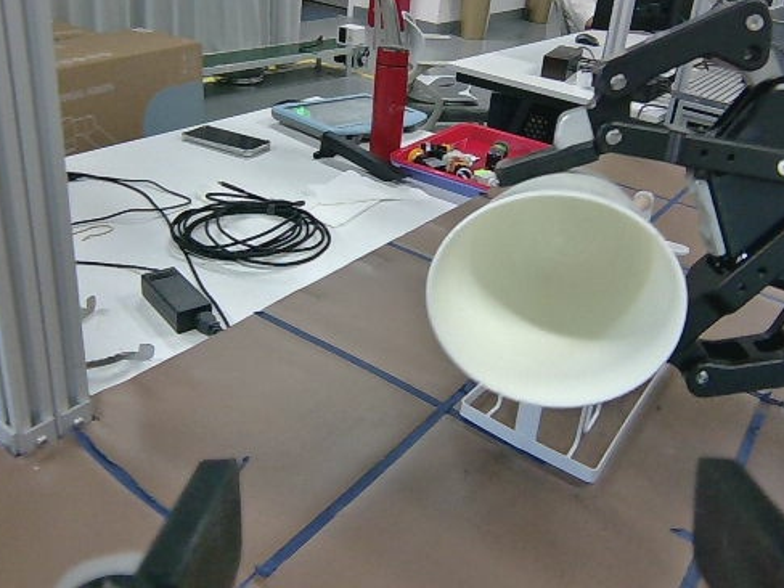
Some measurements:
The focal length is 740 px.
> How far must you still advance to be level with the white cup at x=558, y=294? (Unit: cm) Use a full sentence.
Along the tool axis, the white cup at x=558, y=294 sits beyond the tool tip by 15.0 cm.
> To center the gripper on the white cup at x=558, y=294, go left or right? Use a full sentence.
In the photo, the white cup at x=558, y=294 is found to the right of the gripper.
